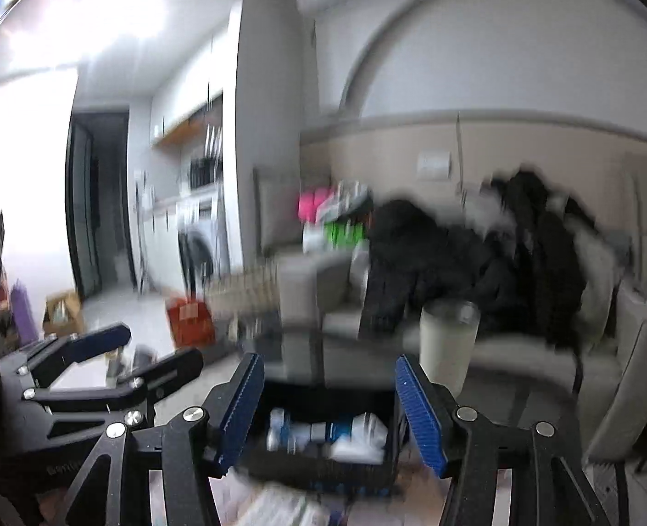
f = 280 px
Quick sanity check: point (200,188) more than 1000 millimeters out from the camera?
yes

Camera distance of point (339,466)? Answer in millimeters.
Around 201 millimeters.

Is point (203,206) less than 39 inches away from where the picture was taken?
no

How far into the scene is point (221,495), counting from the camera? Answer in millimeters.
Depth: 211 millimeters.

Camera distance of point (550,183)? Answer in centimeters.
Looks like 95.1 centimeters.

